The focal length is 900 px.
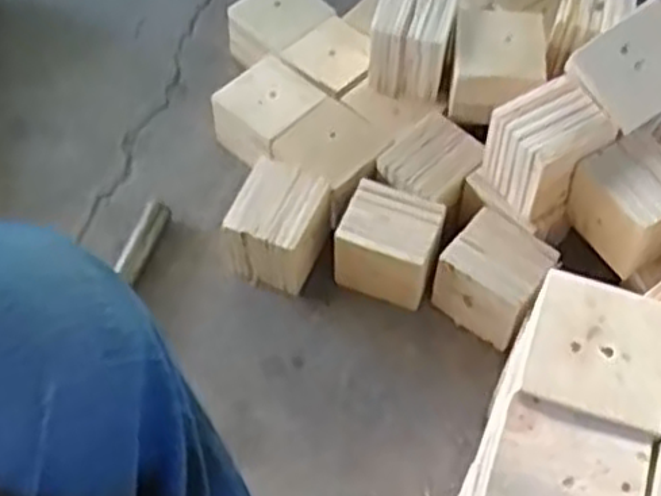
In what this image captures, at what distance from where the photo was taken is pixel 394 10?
0.923 metres

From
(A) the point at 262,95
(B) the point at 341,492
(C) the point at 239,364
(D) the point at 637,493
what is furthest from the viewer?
(A) the point at 262,95

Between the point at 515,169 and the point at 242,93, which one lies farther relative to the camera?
the point at 242,93

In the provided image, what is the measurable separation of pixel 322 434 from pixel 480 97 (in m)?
0.366

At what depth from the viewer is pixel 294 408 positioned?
2.798 feet

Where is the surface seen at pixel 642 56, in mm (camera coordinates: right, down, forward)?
(289, -178, 815)

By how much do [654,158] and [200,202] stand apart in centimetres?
47.7

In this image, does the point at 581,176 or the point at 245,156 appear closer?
the point at 581,176

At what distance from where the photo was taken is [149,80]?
1.099 m

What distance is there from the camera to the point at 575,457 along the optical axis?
1.704 ft

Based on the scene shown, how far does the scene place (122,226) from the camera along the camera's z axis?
3.104 ft

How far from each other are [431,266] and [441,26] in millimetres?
249

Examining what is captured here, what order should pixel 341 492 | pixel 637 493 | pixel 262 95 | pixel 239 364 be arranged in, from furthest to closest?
pixel 262 95 → pixel 239 364 → pixel 341 492 → pixel 637 493

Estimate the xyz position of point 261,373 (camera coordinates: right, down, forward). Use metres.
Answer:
(-0.066, 0.122, 0.880)

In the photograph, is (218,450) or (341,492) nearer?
(218,450)

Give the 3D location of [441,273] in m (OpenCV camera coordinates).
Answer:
(0.107, 0.025, 0.862)

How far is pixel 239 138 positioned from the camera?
96.0cm

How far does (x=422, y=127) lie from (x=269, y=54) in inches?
8.35

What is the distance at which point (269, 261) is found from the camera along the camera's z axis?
2.907ft

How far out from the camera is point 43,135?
1064mm

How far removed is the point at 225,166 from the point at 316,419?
1.055 ft

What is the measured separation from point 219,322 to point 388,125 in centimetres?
27.1

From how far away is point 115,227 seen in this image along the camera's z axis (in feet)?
3.088
